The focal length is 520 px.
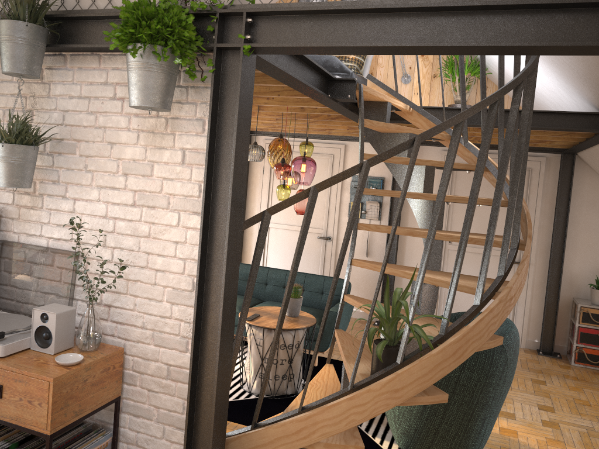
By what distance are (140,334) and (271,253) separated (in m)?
4.91

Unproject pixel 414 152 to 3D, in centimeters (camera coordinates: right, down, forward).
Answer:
(51, -22, 230)

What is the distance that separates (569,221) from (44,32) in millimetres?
5768

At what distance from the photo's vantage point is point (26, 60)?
2368 millimetres

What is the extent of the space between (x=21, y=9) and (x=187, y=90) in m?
0.83

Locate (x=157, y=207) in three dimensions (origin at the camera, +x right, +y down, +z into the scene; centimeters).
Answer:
(-66, 2, 240)

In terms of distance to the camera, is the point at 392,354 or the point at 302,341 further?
the point at 302,341

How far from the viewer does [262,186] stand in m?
7.35

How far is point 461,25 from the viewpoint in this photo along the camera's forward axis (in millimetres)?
1894

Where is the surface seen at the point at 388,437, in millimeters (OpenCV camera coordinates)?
(648, 1708, 3764)

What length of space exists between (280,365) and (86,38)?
113 inches

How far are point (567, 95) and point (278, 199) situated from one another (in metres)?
2.53

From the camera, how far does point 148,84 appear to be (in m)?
2.10

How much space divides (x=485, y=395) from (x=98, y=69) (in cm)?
296

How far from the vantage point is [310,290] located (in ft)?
18.4

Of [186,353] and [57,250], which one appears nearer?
[186,353]

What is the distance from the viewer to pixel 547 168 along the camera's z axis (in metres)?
6.13

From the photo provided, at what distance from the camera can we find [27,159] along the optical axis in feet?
7.92

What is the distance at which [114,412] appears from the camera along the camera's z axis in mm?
2448

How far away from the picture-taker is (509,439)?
389cm

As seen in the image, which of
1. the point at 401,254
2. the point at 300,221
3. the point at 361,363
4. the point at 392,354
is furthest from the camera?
the point at 300,221

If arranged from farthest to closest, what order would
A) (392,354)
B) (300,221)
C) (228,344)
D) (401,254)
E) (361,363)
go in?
(300,221) > (401,254) > (361,363) > (392,354) > (228,344)

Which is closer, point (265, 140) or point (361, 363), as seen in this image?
point (361, 363)
